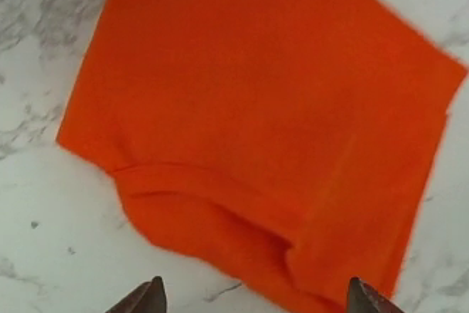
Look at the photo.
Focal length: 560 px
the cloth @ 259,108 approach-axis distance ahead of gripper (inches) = 6.1
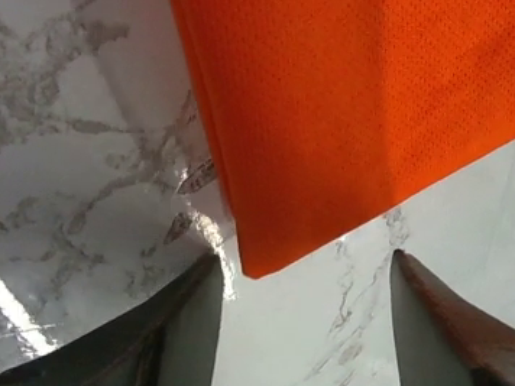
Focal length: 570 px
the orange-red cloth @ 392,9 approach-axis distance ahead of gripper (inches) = 0.9
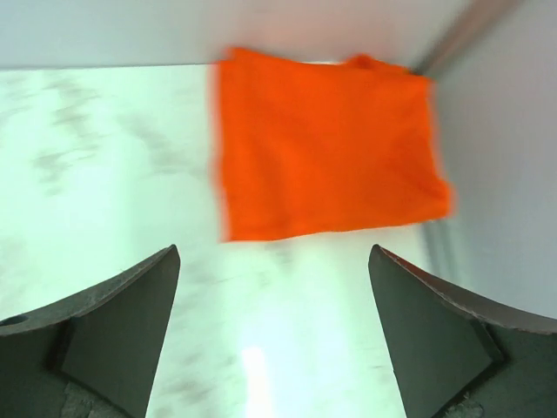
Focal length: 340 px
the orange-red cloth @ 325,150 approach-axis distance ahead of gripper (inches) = 7.8
